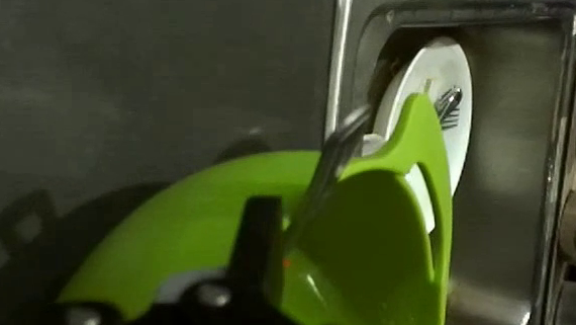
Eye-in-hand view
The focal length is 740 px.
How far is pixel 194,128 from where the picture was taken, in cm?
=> about 29.7 cm
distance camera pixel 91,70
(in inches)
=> about 9.8 in
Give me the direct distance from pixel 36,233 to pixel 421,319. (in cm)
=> about 16.0 cm
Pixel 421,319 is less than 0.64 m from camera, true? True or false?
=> true
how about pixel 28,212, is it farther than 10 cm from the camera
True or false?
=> true
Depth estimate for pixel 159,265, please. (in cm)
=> about 19.3 cm
